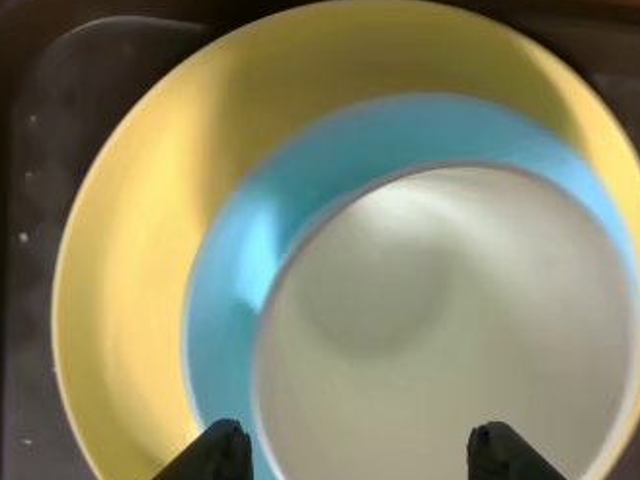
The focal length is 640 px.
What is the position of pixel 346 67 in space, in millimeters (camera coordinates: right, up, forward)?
(8, 51, 186)

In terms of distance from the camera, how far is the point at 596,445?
0.124 metres

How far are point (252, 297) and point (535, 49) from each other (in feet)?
0.367

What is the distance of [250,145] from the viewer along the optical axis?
0.188 metres

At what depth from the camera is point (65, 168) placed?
0.191 metres

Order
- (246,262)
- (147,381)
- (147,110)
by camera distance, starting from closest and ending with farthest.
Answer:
1. (246,262)
2. (147,110)
3. (147,381)

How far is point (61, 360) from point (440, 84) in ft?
0.442

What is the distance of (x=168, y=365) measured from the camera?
0.195 m

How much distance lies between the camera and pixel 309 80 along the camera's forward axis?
0.185 meters

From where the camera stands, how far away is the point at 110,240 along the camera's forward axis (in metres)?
0.182

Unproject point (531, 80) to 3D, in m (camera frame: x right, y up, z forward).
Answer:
(0.064, 0.048, 0.188)

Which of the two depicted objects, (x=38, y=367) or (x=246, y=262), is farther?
(x=38, y=367)

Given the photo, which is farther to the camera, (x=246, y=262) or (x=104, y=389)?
(x=104, y=389)

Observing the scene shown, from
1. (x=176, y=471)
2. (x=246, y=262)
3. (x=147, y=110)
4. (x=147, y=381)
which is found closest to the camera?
(x=176, y=471)

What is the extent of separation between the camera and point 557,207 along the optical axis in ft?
0.392

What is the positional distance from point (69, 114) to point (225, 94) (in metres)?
0.048

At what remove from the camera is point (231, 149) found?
0.612 feet

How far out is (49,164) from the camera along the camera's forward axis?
0.191 meters

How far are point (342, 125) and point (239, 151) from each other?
4.6 cm

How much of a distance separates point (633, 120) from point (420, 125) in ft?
0.337

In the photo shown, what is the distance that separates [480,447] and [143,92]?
5.77 inches

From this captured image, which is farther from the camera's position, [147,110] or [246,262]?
[147,110]

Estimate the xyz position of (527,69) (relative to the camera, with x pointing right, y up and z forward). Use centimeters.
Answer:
(6.3, 5.1, 18.6)
